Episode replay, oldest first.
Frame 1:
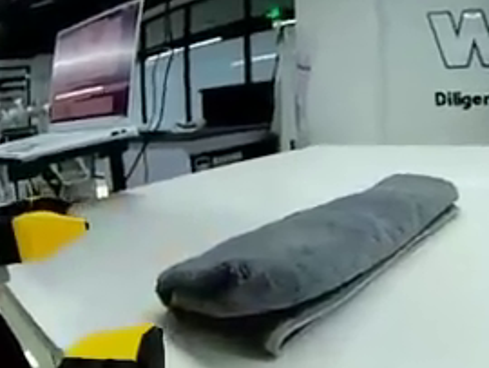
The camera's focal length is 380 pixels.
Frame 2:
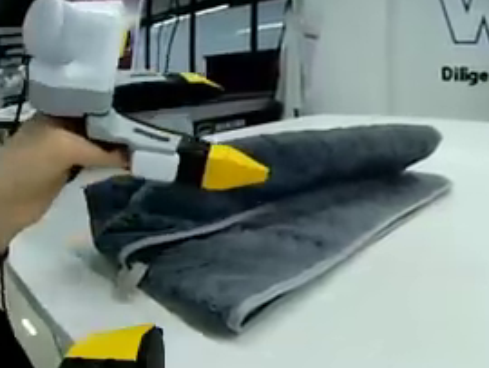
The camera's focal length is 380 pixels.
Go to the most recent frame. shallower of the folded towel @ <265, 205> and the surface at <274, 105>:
The folded towel @ <265, 205>
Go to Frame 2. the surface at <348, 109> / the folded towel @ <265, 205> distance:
269 cm
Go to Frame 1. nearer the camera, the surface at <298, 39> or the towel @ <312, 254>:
The towel @ <312, 254>
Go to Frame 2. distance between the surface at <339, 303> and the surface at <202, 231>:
13 cm
